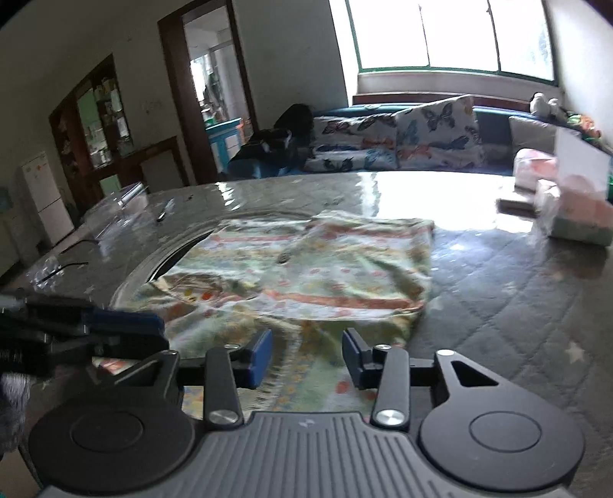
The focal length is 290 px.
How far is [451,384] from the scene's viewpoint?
0.216 feet

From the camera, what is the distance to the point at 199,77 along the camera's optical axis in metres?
3.201

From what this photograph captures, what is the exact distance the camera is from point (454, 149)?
4.980ft

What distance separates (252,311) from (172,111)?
113.27 inches

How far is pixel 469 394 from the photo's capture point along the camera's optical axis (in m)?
0.059

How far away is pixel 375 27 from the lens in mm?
1918

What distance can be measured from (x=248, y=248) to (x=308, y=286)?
0.136 meters

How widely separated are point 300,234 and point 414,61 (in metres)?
2.677

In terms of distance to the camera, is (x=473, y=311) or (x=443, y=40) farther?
(x=443, y=40)

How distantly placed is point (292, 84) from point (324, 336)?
2.201 metres

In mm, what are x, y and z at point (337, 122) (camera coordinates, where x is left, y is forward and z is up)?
(-210, 1763, 973)

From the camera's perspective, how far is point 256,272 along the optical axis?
32.5 cm

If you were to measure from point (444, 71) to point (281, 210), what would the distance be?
2.504 m

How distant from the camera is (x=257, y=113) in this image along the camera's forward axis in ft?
6.888

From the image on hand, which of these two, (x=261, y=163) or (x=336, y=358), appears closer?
(x=336, y=358)

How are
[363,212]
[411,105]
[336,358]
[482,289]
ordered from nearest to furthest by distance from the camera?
1. [336,358]
2. [482,289]
3. [363,212]
4. [411,105]

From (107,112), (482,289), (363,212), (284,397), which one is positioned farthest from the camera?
(107,112)

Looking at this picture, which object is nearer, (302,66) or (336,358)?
(336,358)

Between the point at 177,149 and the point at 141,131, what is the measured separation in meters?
0.606

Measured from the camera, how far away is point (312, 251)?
33.4 centimetres

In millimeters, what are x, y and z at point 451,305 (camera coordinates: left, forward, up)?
(-128, 227, -36)

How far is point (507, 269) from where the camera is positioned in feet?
0.817

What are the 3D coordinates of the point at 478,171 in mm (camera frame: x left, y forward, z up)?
(-1032, 1420, 563)
